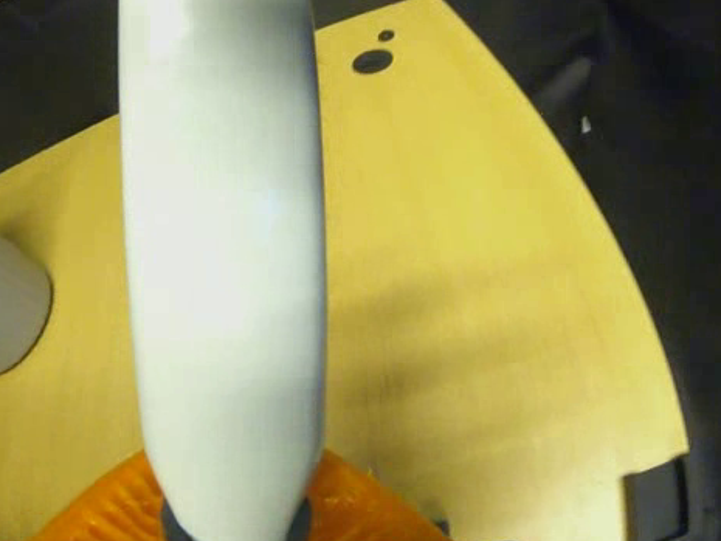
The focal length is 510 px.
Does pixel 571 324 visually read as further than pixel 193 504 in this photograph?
Yes

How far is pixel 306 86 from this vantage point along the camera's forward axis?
91 mm

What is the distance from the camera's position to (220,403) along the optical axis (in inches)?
3.48

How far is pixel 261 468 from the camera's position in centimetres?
9.3

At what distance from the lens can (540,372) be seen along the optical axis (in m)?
0.35

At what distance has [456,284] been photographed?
0.40m

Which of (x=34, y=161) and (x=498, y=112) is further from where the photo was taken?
(x=34, y=161)

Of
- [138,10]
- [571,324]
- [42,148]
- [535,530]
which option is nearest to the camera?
[138,10]

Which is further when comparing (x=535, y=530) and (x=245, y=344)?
(x=535, y=530)

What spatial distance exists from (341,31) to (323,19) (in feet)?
0.15

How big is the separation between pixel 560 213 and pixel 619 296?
0.329 ft

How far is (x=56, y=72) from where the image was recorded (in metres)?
0.59

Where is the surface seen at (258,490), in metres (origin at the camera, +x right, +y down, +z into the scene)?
(-0.018, 0.053, 0.093)

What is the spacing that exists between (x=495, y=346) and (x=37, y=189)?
0.70 m

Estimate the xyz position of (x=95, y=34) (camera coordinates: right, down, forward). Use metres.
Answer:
(-0.365, -0.394, 0.566)

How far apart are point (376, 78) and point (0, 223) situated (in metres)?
0.62

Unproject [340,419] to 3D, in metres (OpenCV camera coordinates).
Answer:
(-0.010, 0.128, 0.364)

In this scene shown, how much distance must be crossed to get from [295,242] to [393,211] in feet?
1.23

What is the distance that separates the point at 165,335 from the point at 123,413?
398 mm

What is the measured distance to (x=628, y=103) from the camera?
813mm

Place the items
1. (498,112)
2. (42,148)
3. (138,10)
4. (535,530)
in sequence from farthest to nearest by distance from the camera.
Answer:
1. (42,148)
2. (498,112)
3. (535,530)
4. (138,10)

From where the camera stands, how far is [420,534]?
0.303 feet

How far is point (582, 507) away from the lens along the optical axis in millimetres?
282
